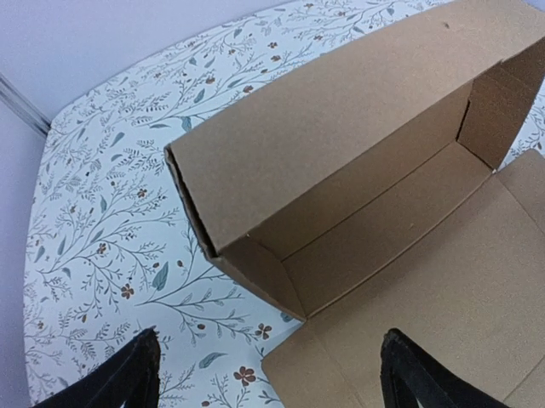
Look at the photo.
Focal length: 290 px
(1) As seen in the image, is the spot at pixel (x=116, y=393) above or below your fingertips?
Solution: below
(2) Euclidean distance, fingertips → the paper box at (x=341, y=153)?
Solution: 2.8 in
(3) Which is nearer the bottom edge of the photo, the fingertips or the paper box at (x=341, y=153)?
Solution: the fingertips
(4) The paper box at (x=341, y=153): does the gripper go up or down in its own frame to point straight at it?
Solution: up
